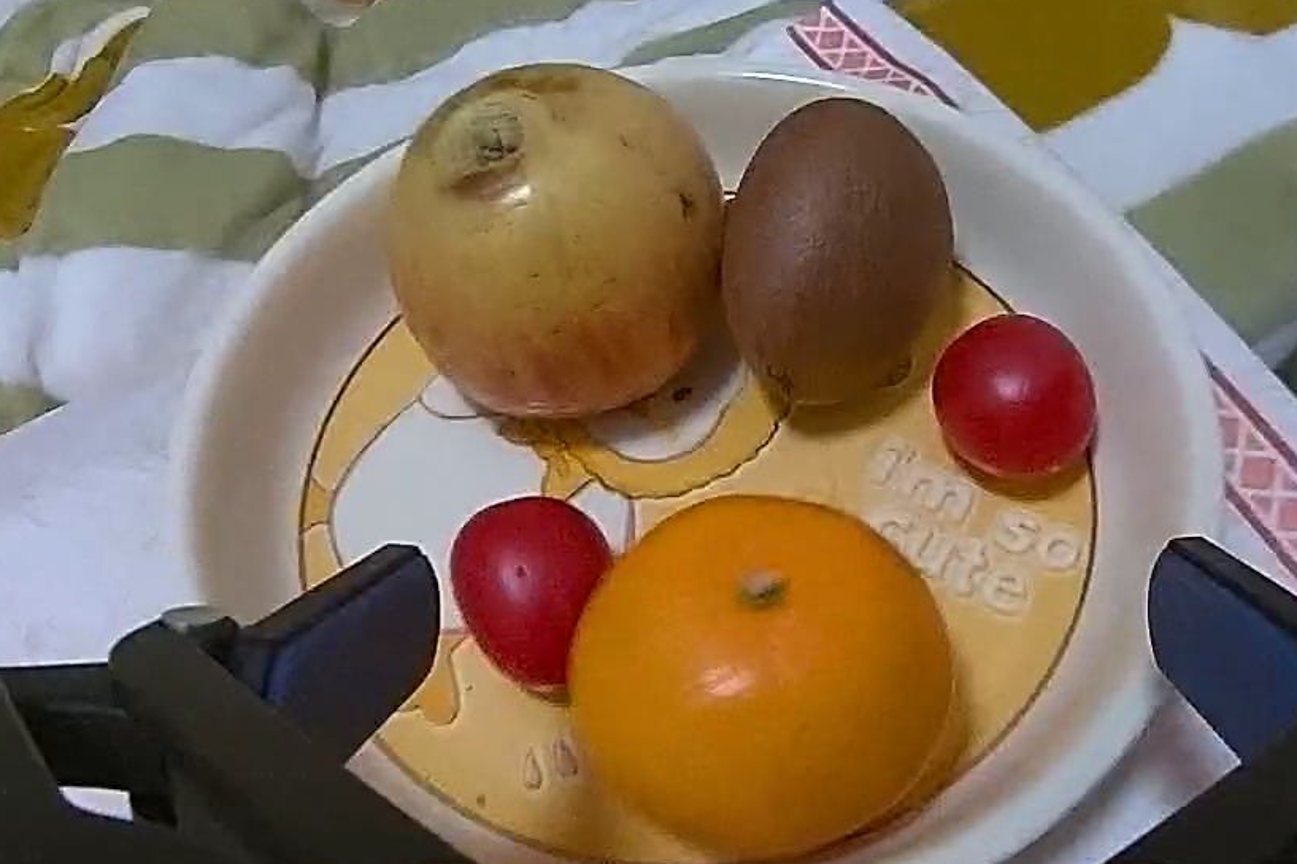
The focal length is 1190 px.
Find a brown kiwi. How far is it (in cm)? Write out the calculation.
Location: (842, 216)
Edge pixels: (837, 97), (837, 402)
Size in pixels = 402 - 97 = 305 px
Actual size ≈ 6.1 cm
Depth = focal length × actual size / size in pixels = 1190 × 6.1 / 305 = 23.8 cm
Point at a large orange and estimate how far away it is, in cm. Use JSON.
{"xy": [762, 661], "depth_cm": 16.4}
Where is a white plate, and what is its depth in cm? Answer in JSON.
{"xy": [1062, 259], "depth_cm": 25.4}
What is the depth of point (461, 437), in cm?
24.6
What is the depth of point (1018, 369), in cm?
22.5
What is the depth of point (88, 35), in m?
0.665
